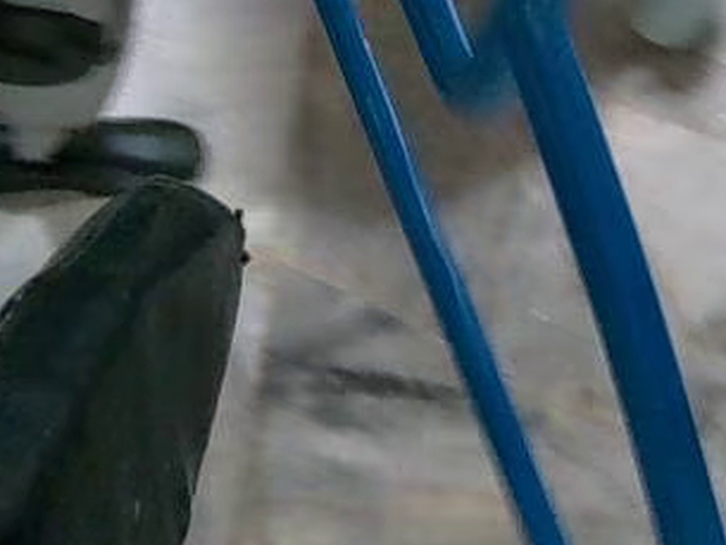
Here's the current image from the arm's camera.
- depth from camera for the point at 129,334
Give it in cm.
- Roughly 7.3cm.
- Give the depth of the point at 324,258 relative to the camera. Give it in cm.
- Roughly 82.8cm from the viewpoint.
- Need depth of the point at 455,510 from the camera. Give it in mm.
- It's roughly 794mm from the lens.
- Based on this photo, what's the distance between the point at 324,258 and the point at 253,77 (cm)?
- Around 17.7cm.
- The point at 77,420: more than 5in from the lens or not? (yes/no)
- No
